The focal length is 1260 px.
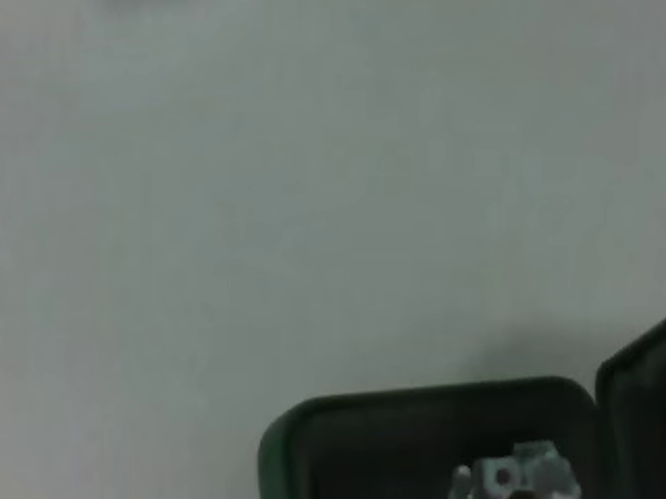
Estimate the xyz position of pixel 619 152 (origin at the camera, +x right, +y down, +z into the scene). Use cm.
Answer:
(6.4, -2.2, 28.0)

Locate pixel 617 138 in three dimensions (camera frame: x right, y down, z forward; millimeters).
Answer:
(64, -25, 281)

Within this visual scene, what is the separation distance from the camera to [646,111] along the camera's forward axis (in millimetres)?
284

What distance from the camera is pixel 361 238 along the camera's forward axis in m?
0.264

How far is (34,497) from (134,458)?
0.76 inches

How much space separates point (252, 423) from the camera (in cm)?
24.8

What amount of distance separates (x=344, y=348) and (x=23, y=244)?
6.7cm

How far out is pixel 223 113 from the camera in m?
0.266

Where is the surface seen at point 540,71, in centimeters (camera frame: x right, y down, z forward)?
(4.7, -4.0, 28.3)

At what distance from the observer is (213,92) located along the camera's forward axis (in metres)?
0.267

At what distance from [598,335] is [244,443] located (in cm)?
7.9

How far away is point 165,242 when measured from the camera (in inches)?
10.06

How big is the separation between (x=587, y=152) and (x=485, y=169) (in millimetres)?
24

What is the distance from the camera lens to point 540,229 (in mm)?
272

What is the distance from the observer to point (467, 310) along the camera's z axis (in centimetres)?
26.4

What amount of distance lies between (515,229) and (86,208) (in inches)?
3.56

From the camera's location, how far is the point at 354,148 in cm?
27.0

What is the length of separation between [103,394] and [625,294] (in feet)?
0.368
